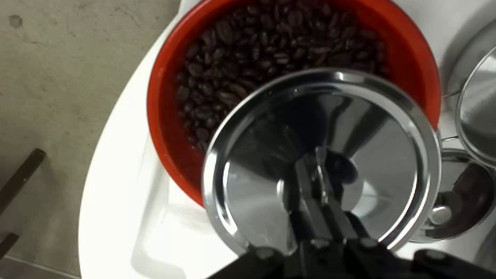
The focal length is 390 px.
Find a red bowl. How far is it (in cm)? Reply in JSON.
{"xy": [410, 61], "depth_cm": 20.1}
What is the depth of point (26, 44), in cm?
106.0
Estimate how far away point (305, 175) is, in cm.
17.1
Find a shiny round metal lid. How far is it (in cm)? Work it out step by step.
Location: (335, 109)
Endpoints: (204, 166), (439, 153)
Size in pixels = sqrt((439 - 204)^2 + (166 - 153)^2) = 235 px
Actual size ≈ 10.8 cm
Distance from the camera = focal length * actual size / size in pixels = 390 * 10.8 / 235 = 17.9 cm
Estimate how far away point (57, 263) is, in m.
1.585
